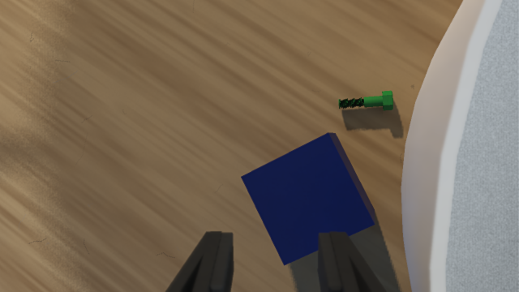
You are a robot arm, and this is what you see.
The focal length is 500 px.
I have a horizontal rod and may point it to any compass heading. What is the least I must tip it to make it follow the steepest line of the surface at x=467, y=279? 0 deg
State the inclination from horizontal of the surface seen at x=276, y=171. 0 deg
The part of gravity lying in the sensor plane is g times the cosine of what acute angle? 77 deg
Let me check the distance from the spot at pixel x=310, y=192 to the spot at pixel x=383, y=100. 0.047 metres
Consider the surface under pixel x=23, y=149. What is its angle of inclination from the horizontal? 0 deg
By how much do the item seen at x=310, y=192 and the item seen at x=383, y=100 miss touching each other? 0.009 metres
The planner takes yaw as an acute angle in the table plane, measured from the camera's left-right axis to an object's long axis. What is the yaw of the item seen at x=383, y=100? 3 deg
